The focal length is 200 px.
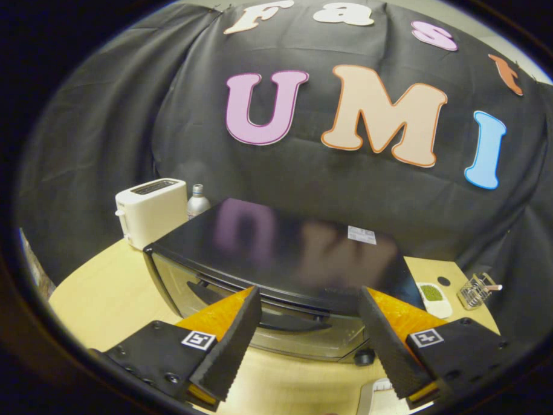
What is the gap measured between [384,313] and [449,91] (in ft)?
2.384

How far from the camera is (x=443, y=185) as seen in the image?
18.14 inches

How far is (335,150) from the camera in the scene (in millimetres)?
548

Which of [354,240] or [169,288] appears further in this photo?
[354,240]

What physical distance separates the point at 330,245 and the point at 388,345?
0.655ft

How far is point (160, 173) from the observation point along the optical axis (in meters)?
0.777

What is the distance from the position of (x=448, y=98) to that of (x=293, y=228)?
659 millimetres

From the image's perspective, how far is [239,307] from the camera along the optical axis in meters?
0.110

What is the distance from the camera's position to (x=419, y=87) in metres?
0.369

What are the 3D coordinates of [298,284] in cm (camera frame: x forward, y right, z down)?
(18.6, 2.0, 8.9)

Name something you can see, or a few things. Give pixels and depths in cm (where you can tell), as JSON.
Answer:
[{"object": "wire rack", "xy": [477, 289]}, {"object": "white toaster", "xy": [150, 211], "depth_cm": 43.8}, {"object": "toaster oven", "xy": [284, 259], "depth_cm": 22.4}, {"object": "bottle", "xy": [197, 200], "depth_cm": 45.4}]

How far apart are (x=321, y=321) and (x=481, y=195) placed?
0.729 m

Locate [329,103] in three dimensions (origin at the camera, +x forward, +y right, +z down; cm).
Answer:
(49.0, 13.9, -35.0)

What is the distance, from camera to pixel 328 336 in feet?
0.550

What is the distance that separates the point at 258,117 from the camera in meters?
0.588

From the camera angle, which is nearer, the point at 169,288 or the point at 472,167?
the point at 169,288

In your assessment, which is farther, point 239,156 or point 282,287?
point 239,156

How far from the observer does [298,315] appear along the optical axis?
158 mm
